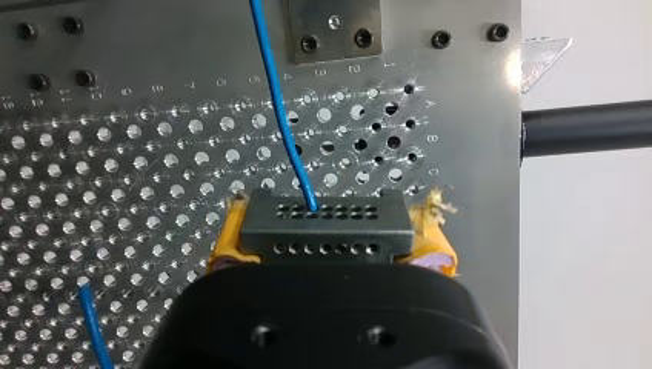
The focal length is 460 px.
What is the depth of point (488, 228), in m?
0.286
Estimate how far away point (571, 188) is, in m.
0.308
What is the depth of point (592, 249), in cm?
31.7
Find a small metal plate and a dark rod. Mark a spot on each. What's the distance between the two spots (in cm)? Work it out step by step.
Small metal plate: pixel (329, 20), depth ≈ 25.8 cm
Dark rod: pixel (600, 126), depth ≈ 29.2 cm
Difference across the image ≈ 18.0 cm
Depth difference = 29.2 - 25.8 = 3.4 cm
Total distance = sqrt(difference across the image^2 + depth difference^2) = sqrt(18.0^2 + 3.4^2) = 18.3 cm
